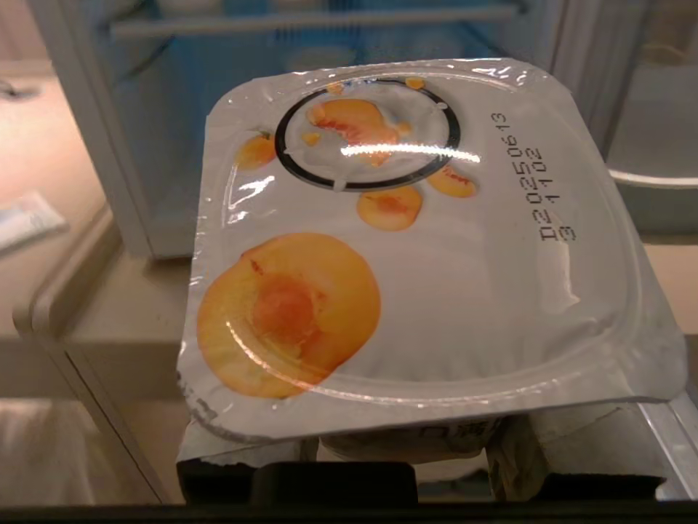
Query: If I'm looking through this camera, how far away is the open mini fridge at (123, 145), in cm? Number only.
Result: 37.8
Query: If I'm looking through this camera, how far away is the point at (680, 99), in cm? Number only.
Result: 70.7
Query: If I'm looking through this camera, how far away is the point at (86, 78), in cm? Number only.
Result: 33.9
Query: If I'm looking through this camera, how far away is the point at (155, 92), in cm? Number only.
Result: 42.6
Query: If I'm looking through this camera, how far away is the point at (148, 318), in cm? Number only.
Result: 40.4
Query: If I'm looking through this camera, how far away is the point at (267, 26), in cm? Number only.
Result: 33.9
